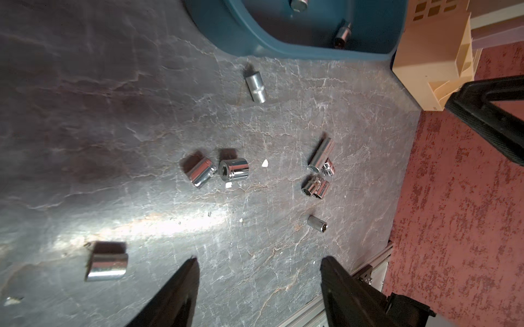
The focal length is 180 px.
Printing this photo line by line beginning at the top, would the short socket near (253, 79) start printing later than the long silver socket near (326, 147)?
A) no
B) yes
A
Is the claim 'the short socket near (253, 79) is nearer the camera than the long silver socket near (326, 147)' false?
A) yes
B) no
B
